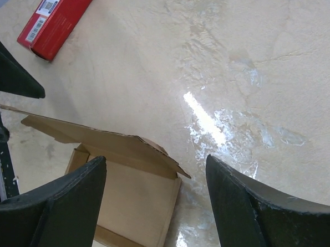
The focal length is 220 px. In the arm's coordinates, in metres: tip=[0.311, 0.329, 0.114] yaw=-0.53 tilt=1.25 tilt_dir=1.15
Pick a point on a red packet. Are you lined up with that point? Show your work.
Red packet: pixel (55, 23)
Where the gripper would land, going straight down: (184, 180)
Error right in the image ≈ -0.188 m
Error up in the image ≈ 0.252 m
Image right, in the arm's axes = (cos(yaw), sin(yaw)) = (cos(-0.53), sin(-0.53)) = (0.863, -0.506)
Image up, in the arm's axes = (-sin(yaw), cos(yaw)) = (0.506, 0.863)
Move = error right · image right + error up · image up = -0.188 · (0.863, -0.506) + 0.252 · (0.506, 0.863) = (-0.035, 0.313) m
New position = tip + move = (0.311, 0.329) + (-0.035, 0.313) = (0.276, 0.642) m
Length of the move = √((-0.035)² + 0.313²) = 0.315 m
Lined up (within 0.02 m)? 0.315 ≥ 0.02, so no
